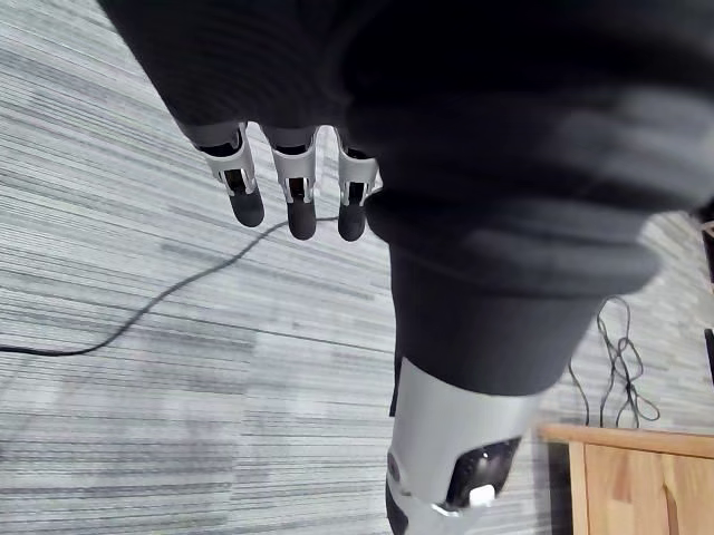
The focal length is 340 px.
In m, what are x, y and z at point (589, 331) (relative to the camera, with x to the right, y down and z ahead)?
(0.806, 0.194, 1.210)

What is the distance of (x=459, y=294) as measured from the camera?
6.0 centimetres

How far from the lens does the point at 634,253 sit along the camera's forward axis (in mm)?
59

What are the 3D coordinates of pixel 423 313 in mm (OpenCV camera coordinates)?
(11, 7, 65)

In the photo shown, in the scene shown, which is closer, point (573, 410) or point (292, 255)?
point (292, 255)

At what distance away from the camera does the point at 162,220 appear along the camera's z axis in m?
0.552

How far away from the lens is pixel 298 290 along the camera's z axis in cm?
65.2

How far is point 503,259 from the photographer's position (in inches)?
2.22

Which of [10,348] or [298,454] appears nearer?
[10,348]

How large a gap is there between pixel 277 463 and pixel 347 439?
0.444ft

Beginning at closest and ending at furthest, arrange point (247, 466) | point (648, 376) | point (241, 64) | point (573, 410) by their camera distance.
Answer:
point (241, 64) < point (247, 466) < point (573, 410) < point (648, 376)

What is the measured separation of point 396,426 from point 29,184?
0.643 m

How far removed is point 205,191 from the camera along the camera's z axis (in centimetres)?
59.7

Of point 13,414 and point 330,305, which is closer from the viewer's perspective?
point 13,414

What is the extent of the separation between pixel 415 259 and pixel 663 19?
4.4 cm

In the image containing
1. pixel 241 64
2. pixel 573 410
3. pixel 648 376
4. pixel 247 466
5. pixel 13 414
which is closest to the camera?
pixel 241 64

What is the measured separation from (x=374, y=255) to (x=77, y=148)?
541 millimetres

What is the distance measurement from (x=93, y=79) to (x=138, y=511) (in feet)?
2.159

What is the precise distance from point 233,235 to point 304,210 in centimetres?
47.5

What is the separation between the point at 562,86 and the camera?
0.155 feet

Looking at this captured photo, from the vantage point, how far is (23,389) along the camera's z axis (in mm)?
430

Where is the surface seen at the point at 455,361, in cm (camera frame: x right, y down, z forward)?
(1.7, 1.6, 6.5)

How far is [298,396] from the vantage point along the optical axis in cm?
61.1
